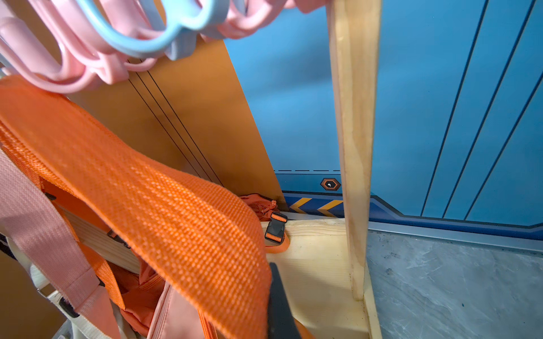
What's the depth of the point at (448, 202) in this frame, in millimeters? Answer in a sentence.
The camera is separated from the point at (448, 202) by 386 millimeters.
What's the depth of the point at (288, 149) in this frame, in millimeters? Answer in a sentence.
The camera is separated from the point at (288, 149) by 427 millimeters.
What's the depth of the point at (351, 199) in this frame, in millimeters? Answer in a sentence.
The camera is separated from the point at (351, 199) by 151 millimeters.
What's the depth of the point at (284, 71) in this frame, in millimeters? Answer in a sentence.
The camera is separated from the point at (284, 71) by 316 millimeters.
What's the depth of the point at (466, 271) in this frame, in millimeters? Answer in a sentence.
The camera is separated from the point at (466, 271) by 355 millimeters.
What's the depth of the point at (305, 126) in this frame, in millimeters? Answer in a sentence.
The camera is separated from the point at (305, 126) by 373 millimeters.
